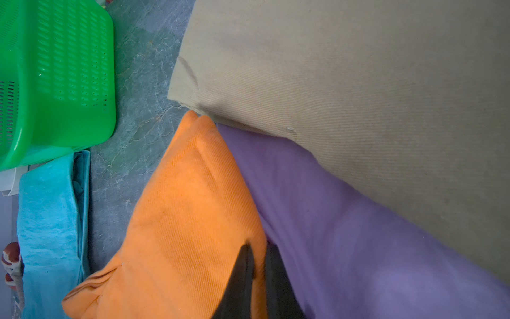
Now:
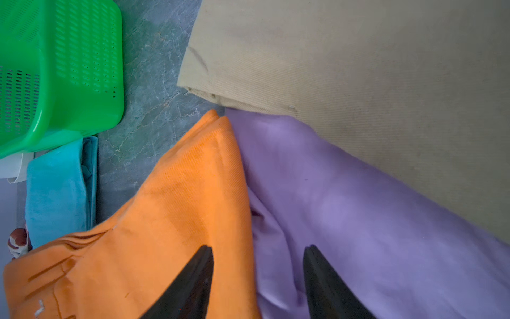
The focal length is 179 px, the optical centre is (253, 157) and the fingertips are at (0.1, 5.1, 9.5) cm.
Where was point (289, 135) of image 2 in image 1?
[290, 157]
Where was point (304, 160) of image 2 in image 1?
[308, 187]
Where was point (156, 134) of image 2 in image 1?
[148, 149]
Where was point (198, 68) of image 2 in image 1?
[188, 81]
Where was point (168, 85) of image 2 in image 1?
[160, 98]
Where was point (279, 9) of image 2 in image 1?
[276, 17]
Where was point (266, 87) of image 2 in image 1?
[261, 106]
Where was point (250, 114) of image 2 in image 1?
[245, 133]
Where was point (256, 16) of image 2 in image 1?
[251, 25]
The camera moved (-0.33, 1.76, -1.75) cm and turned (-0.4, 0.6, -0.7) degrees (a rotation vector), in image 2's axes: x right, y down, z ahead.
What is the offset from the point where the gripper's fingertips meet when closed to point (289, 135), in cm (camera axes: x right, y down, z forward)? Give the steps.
In image 1: (290, 157)
Lens distortion: small
Corrected for the turn = (290, 157) rotated by (0.4, -0.6, 0.7) degrees = (288, 156)
Parallax in y = 156 - 135 = 21 px
Pixels from centre = 156 - 157 = -1 px
Depth = (focal length × move down - pixels from centre × move ahead) / parallax = (179 × 1.76 - (-1) × (-1.75)) / 21 = (315.04 - 1.75) / 21 = 313.29 / 21 = 14.9 cm
Right of the camera = (x - centre x) × depth / focal length = (289 - 253) × 14.9 / 179 = 3.0 cm
Down from the camera = (y - centre y) × depth / focal length = (135 - 157) × 14.9 / 179 = -1.8 cm
Offset = (right, down, depth) - fingertips = (3.0, -1.8, 14.9) - (0.1, 5.1, 9.5) = (2.9, -6.9, 5.4) cm
Between the fingers? no
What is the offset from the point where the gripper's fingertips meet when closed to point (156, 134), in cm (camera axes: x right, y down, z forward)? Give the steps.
In image 1: (148, 149)
Lens distortion: small, but non-square pixels can throw off triangulation
Depth by eye ≈ 24.9 cm
Right of the camera ≈ -13.7 cm
Down from the camera ≈ -3.0 cm
Offset = (right, down, depth) - fingertips = (-13.7, -3.0, 24.9) - (0.1, 5.1, 9.5) = (-13.8, -8.1, 15.4) cm
Between the fingers? no
